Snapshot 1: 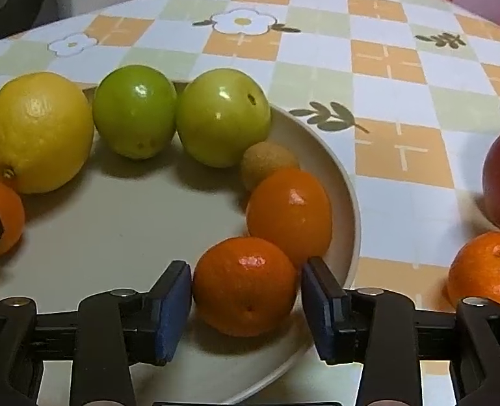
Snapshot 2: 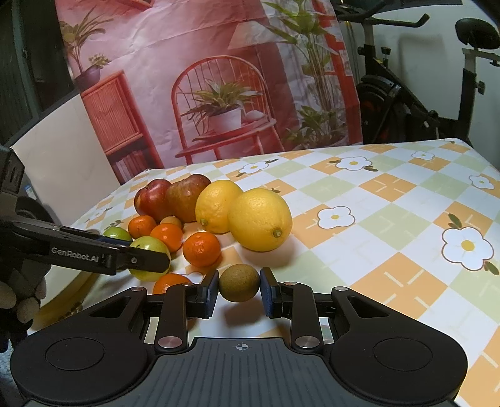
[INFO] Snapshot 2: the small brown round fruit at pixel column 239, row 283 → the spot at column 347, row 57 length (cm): 127
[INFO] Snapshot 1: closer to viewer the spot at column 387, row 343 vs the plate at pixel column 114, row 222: spot at column 387, row 343
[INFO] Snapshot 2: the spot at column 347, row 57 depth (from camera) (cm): 88
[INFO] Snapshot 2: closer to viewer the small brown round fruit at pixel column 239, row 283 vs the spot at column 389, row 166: small brown round fruit at pixel column 239, row 283
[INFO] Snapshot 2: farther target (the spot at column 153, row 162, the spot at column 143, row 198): spot at column 153, row 162
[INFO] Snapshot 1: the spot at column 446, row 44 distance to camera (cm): 37
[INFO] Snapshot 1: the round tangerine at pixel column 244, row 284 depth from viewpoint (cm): 16
